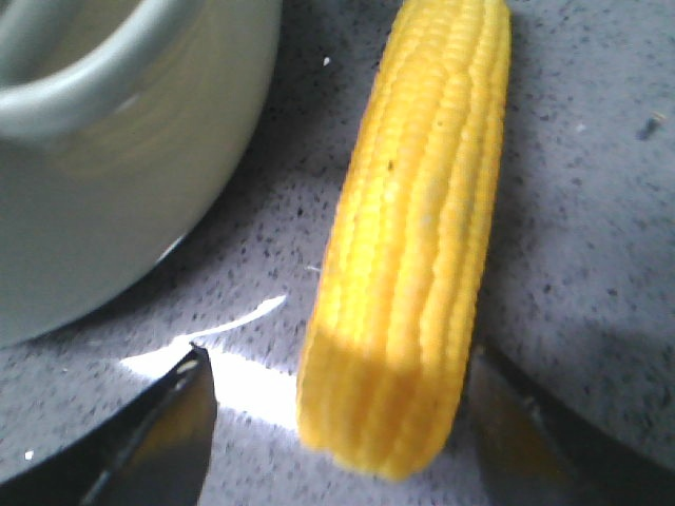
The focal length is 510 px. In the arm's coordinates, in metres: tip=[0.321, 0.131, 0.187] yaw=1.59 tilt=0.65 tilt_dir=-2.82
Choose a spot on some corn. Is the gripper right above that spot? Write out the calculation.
Corn: at (411, 265)
Where the gripper would land: (366, 380)
Gap right in the picture ≈ 0.016 m
Gap up in the picture ≈ 0.031 m
Picture right, in the arm's axes = (cos(yaw), sin(yaw)) = (cos(1.59), sin(1.59)) = (-0.019, 1.000)
Picture up, in the arm's axes = (-sin(yaw), cos(yaw)) = (-1.000, -0.019)
Move = gap right · picture right + gap up · picture up = 0.016 · (-0.019, 1.000) + 0.031 · (-1.000, -0.019) = (-0.031, 0.015) m
Target = tip + move = (0.321, 0.131) + (-0.031, 0.015) = (0.290, 0.146) m
Length of the move = √((-0.031)² + 0.015²) = 0.034 m
Lined up (within 0.02 m)? 0.034 ≥ 0.02, so no
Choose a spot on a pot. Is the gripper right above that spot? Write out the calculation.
Pot: at (107, 158)
Where the gripper would land: (366, 380)
Gap right in the picture ≈ -0.075 m
Gap up in the picture ≈ 0.069 m
Picture right, in the arm's axes = (cos(yaw), sin(yaw)) = (cos(1.59), sin(1.59)) = (-0.019, 1.000)
Picture up, in the arm's axes = (-sin(yaw), cos(yaw)) = (-1.000, -0.019)
Move = gap right · picture right + gap up · picture up = -0.075 · (-0.019, 1.000) + 0.069 · (-1.000, -0.019) = (-0.068, -0.076) m
Target = tip + move = (0.321, 0.131) + (-0.068, -0.076) = (0.253, 0.055) m
Length of the move = √((-0.068)² + (-0.076)²) = 0.102 m
Lined up (within 0.02 m)? 0.102 ≥ 0.02, so no
